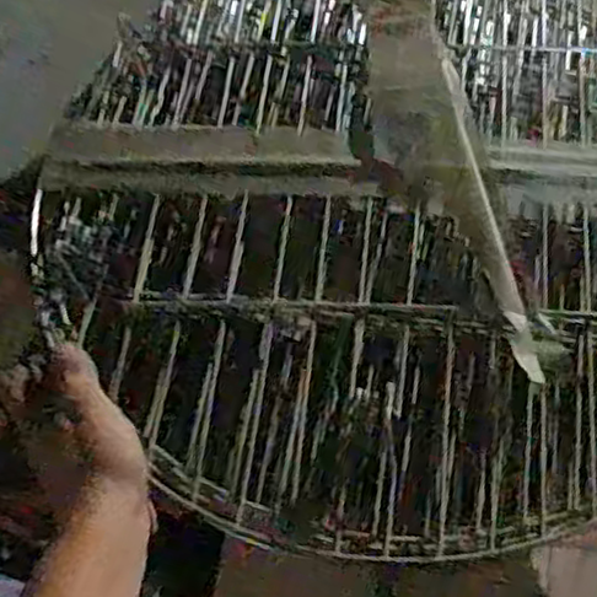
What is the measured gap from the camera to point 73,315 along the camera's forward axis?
0.59 m

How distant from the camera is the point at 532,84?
626 mm

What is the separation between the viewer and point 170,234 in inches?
24.07

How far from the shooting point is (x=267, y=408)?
0.55 metres

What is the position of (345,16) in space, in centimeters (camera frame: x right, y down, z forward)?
(3.8, -22.0, 67.7)

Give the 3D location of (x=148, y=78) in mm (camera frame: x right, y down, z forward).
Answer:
(-110, -166, 680)

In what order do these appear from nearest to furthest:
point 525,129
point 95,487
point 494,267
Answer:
1. point 95,487
2. point 494,267
3. point 525,129

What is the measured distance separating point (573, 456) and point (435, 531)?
3.76 inches

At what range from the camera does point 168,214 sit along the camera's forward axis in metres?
0.62

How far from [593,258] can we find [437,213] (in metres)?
0.11

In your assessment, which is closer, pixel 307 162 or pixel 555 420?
pixel 555 420

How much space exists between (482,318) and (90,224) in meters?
0.28

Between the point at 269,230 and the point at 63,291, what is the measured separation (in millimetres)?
141

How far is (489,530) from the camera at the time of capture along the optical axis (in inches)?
19.08

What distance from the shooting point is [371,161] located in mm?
601

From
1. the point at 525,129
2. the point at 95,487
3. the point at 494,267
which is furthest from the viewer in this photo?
the point at 525,129

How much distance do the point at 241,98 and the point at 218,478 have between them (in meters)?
0.29

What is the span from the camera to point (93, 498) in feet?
1.60

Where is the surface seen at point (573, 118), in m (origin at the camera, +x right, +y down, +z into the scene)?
(0.200, -0.132, 0.605)

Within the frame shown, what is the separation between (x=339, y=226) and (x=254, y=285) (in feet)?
0.23

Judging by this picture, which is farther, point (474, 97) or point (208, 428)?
point (474, 97)

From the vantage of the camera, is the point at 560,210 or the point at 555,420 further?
the point at 560,210

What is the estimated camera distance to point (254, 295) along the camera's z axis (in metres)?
0.58
